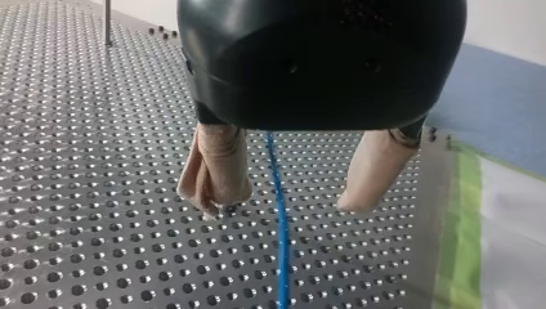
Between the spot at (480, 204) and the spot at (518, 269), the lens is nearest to the spot at (518, 269).
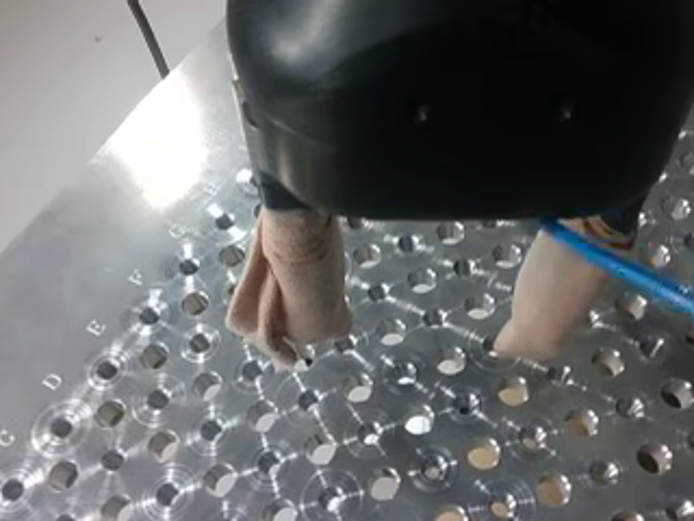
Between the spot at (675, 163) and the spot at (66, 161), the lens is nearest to the spot at (675, 163).
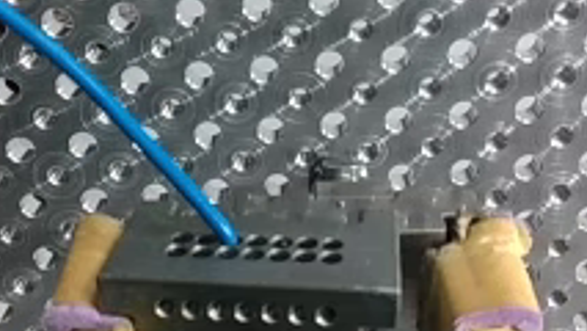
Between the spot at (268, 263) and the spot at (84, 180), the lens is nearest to the spot at (268, 263).
